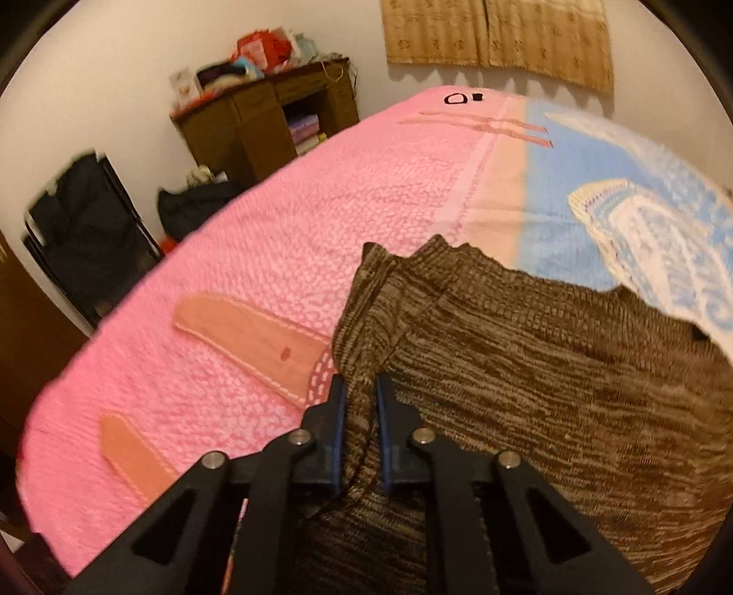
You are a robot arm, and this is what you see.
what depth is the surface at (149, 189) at Approximately 46.5 in.
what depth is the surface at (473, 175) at Approximately 9.0 in.
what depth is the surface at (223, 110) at Approximately 39.9 in.
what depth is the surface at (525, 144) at Approximately 11.2 in.
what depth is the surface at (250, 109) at Approximately 42.7 in.
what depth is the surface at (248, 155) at Approximately 48.4 in.
